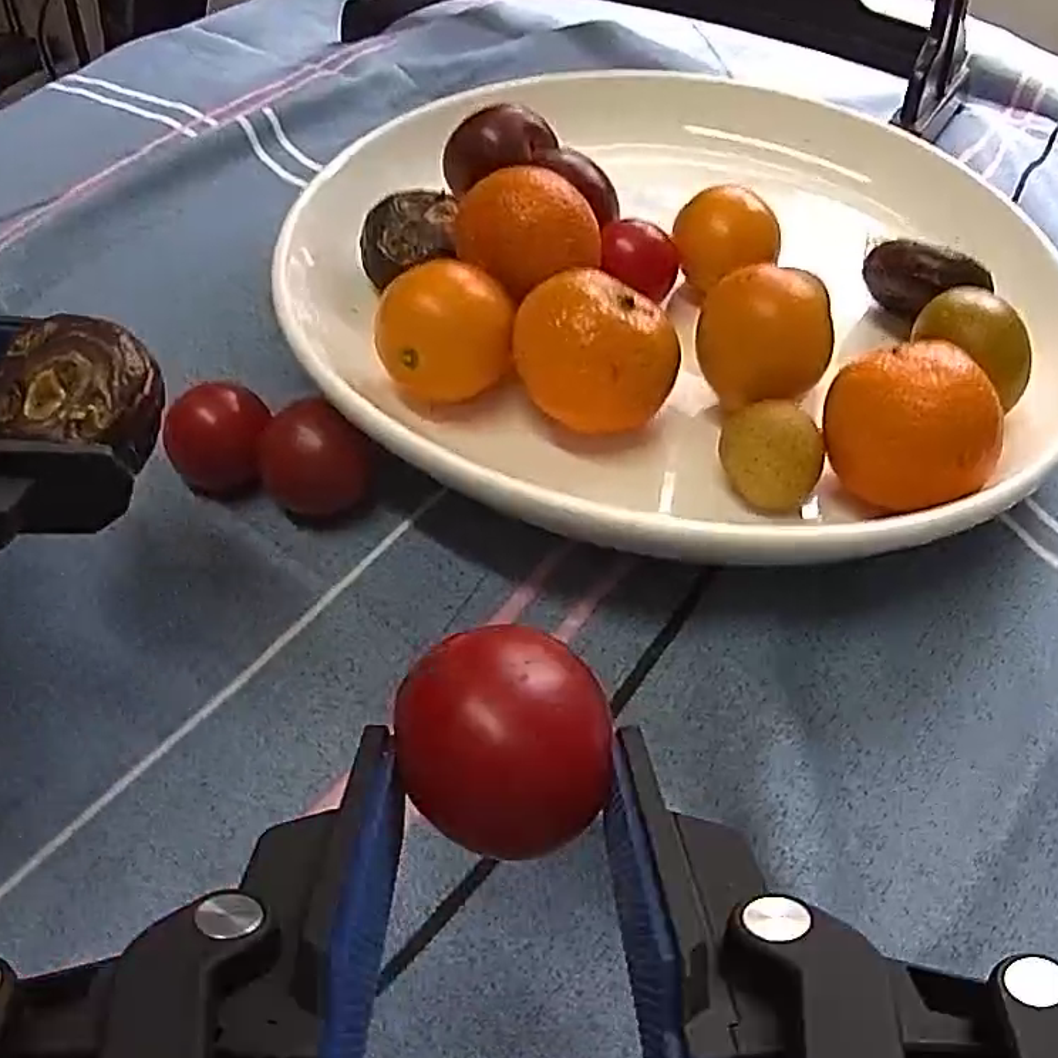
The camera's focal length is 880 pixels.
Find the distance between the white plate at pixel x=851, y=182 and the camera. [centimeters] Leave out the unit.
30.6
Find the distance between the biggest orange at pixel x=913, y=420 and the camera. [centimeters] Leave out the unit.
18.4
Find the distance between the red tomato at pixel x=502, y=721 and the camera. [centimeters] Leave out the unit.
10.8
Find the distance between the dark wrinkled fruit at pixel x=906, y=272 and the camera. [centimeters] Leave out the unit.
23.7
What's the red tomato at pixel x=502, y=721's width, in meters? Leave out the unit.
0.029
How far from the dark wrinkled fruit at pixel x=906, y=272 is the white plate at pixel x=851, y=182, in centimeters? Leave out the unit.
9.1
